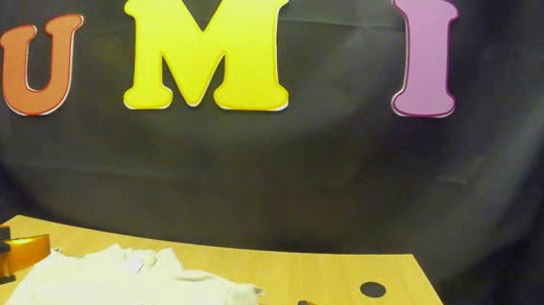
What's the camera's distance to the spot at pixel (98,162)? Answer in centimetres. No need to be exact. 70 cm.
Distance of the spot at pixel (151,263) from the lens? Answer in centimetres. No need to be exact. 60 cm.
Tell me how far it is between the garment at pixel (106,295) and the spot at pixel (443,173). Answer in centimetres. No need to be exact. 78 cm.
